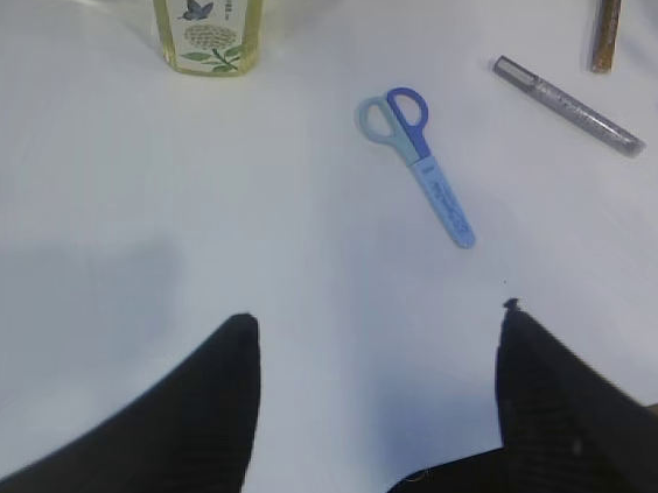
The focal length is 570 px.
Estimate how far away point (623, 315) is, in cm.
40.3
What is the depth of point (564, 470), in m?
0.086
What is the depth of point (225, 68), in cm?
36.6
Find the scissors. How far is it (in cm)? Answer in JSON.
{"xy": [406, 139], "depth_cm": 39.4}
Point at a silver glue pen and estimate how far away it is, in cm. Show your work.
Pixel: (544, 92)
Opposite edges: (496, 62), (639, 152)
Size in the image = √((639 − 496)² + (152 − 62)²) = 169 px
Physical size ≈ 12.8 cm
Distance = focal length × physical size ÷ size in the image = 570 × 12.8 ÷ 169 = 43.2 cm
